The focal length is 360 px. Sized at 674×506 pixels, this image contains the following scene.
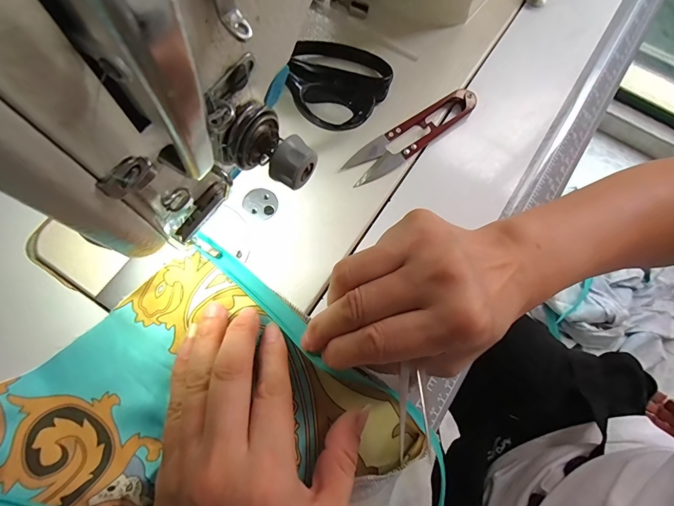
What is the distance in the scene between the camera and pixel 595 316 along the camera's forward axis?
853mm

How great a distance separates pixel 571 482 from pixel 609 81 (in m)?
0.364

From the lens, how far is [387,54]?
299mm

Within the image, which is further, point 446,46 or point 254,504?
point 446,46

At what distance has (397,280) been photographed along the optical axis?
174 mm

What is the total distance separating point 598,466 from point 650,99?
1.341m

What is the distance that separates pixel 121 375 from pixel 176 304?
2.01 inches

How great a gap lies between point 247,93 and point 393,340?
0.394 ft

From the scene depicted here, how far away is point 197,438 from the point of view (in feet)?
0.556

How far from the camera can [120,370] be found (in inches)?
8.58

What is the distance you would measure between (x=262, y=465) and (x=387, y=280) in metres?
0.101

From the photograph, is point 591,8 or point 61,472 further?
point 591,8

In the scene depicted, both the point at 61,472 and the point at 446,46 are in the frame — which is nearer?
the point at 61,472

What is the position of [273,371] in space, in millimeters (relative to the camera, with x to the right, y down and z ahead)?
(-35, 65, 195)

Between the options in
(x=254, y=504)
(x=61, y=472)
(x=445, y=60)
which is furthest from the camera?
(x=445, y=60)

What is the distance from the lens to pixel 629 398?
39.1 centimetres

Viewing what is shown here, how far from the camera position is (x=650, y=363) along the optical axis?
0.910 meters

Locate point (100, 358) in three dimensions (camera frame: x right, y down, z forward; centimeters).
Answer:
(-14.4, 6.4, 21.9)

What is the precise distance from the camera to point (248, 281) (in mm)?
235

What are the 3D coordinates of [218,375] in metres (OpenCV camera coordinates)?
(-0.059, 0.061, 0.178)

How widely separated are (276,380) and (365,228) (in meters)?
0.119

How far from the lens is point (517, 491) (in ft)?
1.130

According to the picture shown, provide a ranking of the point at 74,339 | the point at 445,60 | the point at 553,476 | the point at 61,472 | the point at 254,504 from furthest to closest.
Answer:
the point at 553,476, the point at 445,60, the point at 74,339, the point at 61,472, the point at 254,504
